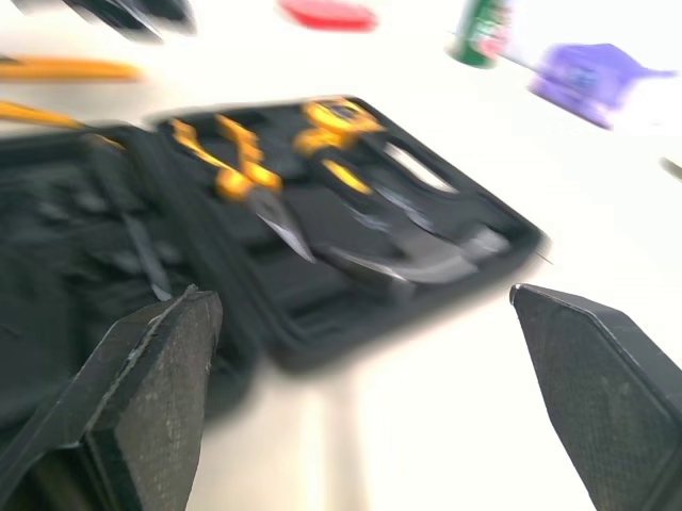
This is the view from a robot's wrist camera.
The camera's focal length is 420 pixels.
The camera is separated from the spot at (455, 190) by 11.7 in.
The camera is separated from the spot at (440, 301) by 8.5 in.
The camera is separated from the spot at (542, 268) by 11.1 in.
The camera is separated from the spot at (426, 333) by 8.8 in.
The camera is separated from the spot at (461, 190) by 11.6 in.
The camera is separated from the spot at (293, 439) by 6.7 in.
